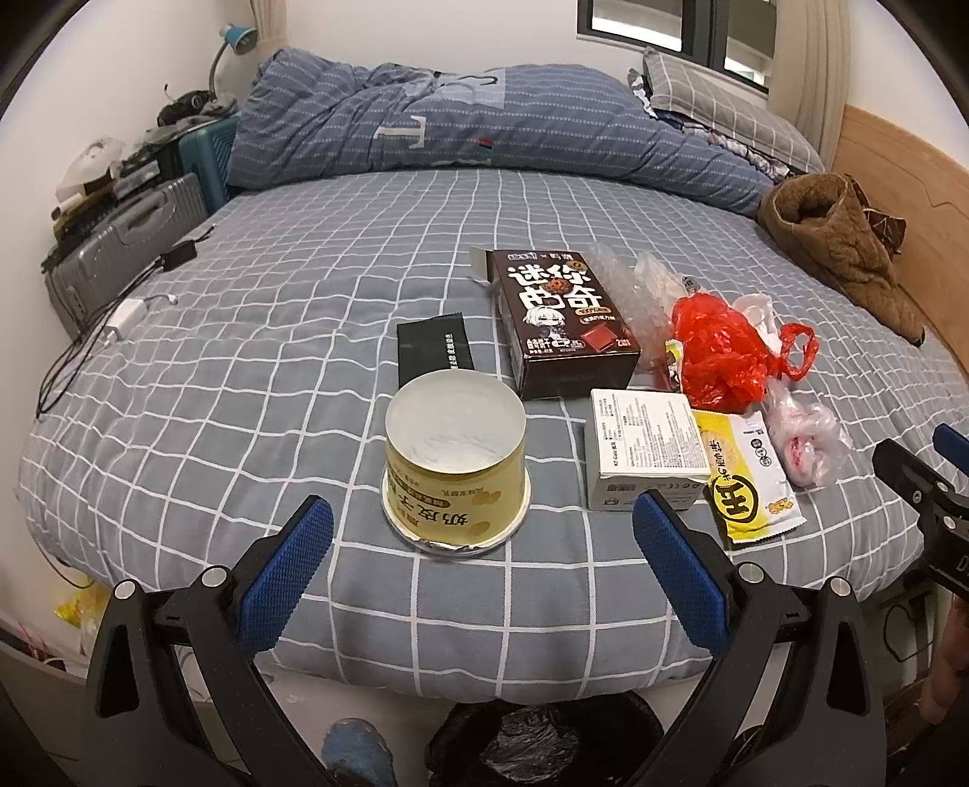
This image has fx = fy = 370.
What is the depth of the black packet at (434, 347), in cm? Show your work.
Actual span ≈ 5.8 cm
Edges: (398, 355), (467, 340)
Apparent span = √((467 − 398)² + (355 − 340)²) = 71 px
Distance from the camera = focal length × actual span / apparent span = 370 × 5.8 / 71 = 30.2 cm
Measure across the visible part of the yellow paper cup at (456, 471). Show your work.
Actual span ≈ 9.5 cm
Edges: (456, 369), (456, 555)
Apparent span = 555 − 369 = 186 px
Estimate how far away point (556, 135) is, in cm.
68.3
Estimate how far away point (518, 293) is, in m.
0.29
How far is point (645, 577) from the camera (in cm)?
17.9
